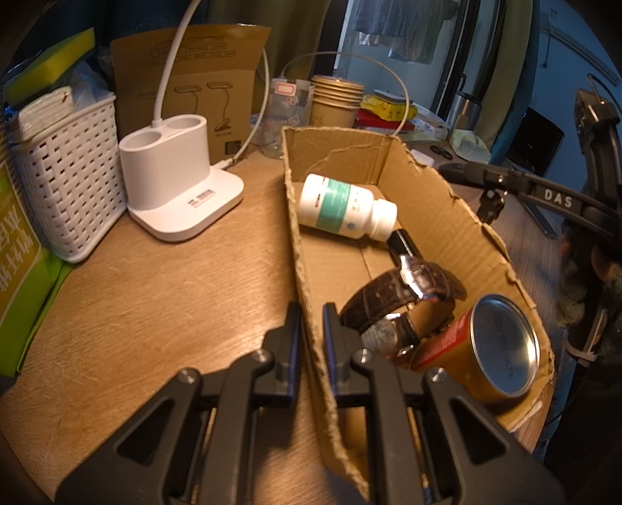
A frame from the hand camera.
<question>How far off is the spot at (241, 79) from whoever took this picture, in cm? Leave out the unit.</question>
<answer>20.5</answer>
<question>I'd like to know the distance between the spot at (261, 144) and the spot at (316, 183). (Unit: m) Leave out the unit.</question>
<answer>0.158</answer>
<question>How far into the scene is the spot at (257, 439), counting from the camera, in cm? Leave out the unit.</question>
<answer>9.3</answer>
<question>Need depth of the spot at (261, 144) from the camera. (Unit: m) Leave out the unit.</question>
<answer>0.290</answer>
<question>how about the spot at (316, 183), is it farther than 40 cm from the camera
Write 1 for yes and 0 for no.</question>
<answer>0</answer>
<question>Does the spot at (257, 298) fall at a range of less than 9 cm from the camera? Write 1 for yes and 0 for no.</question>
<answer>0</answer>
